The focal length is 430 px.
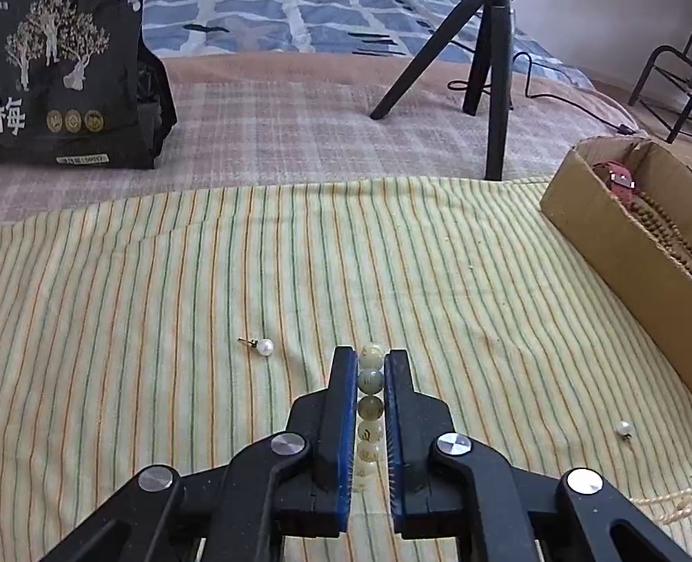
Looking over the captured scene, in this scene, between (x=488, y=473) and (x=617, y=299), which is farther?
(x=617, y=299)

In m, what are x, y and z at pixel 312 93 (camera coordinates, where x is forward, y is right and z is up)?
(0.391, -0.035, 0.185)

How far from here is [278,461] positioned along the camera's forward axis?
7.7 centimetres

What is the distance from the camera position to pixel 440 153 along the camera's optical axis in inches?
13.97

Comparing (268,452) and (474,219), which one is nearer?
(268,452)

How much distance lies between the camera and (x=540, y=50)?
73.8 centimetres

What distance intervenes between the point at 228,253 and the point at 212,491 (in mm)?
187

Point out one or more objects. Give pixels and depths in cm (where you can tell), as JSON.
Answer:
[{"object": "black bag", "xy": [42, 74], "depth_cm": 22.0}, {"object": "ring-light tripod", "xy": [493, 45]}, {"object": "pale green bead bracelet", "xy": [369, 410]}, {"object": "striped cloth", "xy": [89, 343], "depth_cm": 19.3}]

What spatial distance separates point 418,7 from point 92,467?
0.957 m

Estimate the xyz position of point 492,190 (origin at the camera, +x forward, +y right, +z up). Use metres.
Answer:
(0.327, 0.119, 0.073)

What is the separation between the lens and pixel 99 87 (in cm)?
23.2

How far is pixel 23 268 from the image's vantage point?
20.9cm

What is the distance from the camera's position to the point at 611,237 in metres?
0.252

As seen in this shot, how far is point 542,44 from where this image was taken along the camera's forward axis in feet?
5.147

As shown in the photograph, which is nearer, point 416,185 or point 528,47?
point 416,185

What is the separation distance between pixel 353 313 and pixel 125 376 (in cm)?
12.6

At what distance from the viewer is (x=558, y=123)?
0.446 metres

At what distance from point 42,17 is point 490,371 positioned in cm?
37.0
